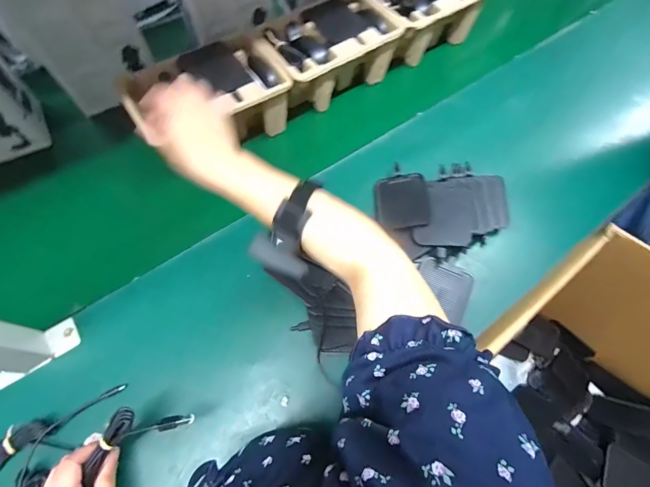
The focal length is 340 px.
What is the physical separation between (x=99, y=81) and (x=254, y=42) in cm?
27.3

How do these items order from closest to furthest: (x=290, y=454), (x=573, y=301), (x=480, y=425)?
(x=480, y=425) → (x=290, y=454) → (x=573, y=301)

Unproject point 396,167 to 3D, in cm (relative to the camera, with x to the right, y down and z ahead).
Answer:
(11.8, -12.6, 55.8)

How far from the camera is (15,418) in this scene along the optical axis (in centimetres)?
40.2

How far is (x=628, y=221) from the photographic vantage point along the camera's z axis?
24.87 inches

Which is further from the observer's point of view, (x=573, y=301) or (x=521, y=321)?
(x=573, y=301)

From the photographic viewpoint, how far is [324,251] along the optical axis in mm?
346

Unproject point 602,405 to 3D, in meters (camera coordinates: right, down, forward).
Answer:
(0.531, 0.311, 0.642)

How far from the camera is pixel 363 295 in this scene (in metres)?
0.322

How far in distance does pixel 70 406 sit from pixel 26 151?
0.425 metres

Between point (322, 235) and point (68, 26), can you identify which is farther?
point (68, 26)

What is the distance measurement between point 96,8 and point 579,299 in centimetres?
114.0

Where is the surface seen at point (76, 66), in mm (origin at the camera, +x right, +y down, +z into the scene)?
(-391, -279, 528)

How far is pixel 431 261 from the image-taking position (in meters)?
0.495

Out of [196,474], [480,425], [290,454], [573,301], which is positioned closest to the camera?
[480,425]

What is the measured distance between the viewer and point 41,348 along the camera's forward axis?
0.416 m

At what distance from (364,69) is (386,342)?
560 mm

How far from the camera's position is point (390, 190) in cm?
53.9

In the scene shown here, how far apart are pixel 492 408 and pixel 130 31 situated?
0.711 metres

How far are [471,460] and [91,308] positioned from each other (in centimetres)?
48.7

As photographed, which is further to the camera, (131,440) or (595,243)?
(595,243)

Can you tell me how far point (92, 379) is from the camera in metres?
0.419

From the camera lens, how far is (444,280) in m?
0.484
